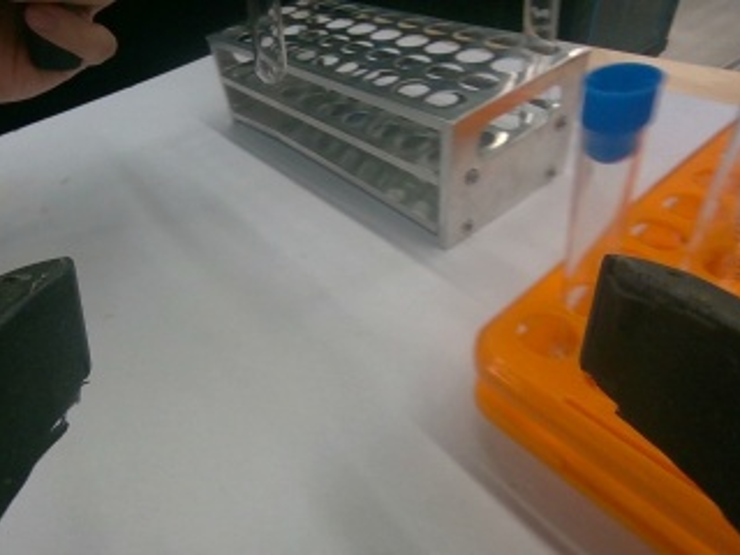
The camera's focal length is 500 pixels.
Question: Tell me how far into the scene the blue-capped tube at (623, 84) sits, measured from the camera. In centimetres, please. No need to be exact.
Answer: About 12 cm.

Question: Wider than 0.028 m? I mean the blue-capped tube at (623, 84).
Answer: No.

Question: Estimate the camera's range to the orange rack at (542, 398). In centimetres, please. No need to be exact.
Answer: About 15 cm.

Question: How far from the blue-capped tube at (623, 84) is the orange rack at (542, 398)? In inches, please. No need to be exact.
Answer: About 3 in.

